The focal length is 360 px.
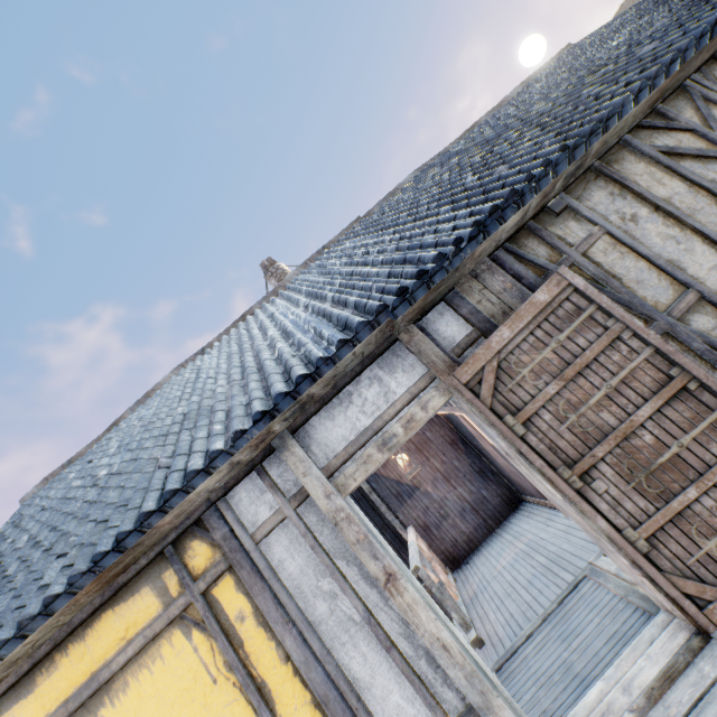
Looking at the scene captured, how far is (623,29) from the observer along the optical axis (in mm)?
5164

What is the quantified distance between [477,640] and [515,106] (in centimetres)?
757

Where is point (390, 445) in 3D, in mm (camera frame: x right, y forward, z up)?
(253, 2842, -688)

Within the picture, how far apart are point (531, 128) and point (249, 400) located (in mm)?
4147

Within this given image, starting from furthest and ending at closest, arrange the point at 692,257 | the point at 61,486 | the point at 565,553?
the point at 61,486, the point at 565,553, the point at 692,257

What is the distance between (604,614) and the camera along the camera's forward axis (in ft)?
10.5

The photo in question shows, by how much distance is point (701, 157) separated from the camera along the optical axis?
3.24m

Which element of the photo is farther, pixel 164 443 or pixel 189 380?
pixel 189 380

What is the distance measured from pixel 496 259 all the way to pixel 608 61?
3.16 meters

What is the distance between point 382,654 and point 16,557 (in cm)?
373

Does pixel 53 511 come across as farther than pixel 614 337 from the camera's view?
Yes

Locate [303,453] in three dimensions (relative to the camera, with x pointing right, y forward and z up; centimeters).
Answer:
(-44, 287, -76)

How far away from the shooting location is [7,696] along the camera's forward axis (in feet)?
8.82

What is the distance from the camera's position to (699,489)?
2.27 meters

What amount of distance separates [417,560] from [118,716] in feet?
10.4

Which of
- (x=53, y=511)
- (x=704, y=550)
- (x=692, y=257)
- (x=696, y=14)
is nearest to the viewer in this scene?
(x=704, y=550)

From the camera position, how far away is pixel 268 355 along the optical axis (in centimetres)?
345

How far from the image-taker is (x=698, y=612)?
2.21 m

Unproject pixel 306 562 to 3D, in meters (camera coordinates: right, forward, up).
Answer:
(-0.39, 2.70, -1.54)

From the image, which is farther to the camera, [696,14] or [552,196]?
[696,14]

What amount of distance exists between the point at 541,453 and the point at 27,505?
24.1 feet

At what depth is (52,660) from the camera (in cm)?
272

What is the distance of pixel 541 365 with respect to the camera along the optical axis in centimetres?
263
